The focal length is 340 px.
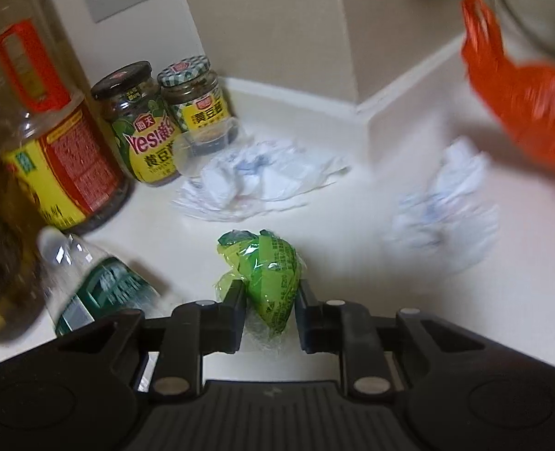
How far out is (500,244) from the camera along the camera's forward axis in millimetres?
207

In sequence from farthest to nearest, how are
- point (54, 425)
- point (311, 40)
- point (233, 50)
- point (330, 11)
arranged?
point (233, 50) > point (311, 40) > point (330, 11) > point (54, 425)

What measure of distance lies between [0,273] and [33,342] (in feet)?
0.23

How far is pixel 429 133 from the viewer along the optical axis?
0.31m

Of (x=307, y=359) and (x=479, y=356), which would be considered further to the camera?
(x=307, y=359)

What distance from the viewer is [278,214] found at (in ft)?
0.93

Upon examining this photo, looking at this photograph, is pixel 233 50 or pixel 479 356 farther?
pixel 233 50

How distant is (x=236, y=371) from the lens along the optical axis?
194mm

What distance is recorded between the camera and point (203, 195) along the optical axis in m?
0.27

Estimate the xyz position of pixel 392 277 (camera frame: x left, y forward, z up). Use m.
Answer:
(-0.076, 0.215, -0.035)

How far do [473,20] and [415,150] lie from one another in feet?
0.48

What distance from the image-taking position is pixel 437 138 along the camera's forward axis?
0.994 feet

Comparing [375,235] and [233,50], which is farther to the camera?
[233,50]

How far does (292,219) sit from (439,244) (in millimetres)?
116

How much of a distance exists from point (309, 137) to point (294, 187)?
0.07 meters

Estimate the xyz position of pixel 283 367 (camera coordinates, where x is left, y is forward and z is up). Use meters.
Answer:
(-0.004, 0.190, -0.084)

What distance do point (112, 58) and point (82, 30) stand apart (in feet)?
0.16

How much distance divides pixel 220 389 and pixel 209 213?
9.04 inches

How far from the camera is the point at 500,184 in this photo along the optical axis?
244mm

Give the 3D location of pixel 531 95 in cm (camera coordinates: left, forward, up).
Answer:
(-16.3, 16.1, 7.9)

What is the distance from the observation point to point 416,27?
0.899 feet

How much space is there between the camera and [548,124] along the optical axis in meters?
0.16

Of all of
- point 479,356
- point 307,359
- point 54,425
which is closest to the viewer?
point 54,425
